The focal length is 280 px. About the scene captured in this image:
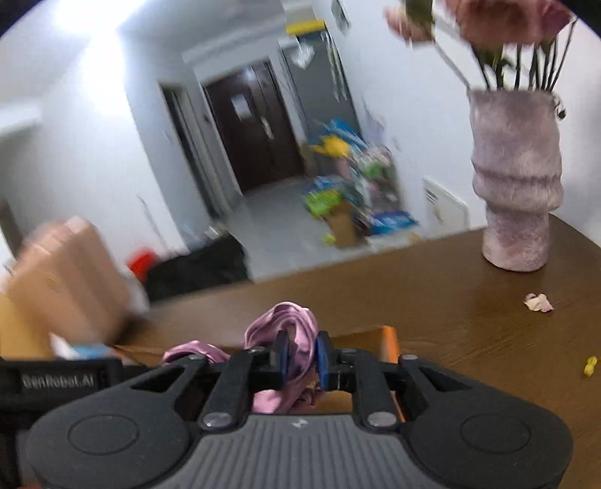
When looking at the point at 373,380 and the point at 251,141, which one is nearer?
the point at 373,380

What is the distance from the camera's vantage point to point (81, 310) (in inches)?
14.48

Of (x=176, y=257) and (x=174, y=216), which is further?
(x=174, y=216)

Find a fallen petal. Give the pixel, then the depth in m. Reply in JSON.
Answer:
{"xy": [539, 303], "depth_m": 0.236}

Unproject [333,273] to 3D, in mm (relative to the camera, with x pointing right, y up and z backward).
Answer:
(50, -2, -437)

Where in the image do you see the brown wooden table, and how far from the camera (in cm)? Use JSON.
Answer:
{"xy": [451, 293], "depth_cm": 31.7}

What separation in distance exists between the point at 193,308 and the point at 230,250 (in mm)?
614

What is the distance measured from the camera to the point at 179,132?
2928 millimetres

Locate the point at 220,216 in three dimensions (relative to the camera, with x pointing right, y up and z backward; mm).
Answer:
(-1130, 762, -3728)

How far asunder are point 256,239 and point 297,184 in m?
1.762

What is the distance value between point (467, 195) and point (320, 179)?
2.094m

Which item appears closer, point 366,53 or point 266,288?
point 266,288

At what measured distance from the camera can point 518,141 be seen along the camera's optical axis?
208 millimetres

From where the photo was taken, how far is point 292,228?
2766 mm

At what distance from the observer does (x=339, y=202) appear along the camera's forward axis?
7.679 ft

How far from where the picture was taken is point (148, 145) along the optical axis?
7.380ft

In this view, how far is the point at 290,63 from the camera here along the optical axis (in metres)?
2.162

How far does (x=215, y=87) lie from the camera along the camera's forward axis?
3.674 m

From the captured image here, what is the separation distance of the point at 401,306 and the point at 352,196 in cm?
199.5
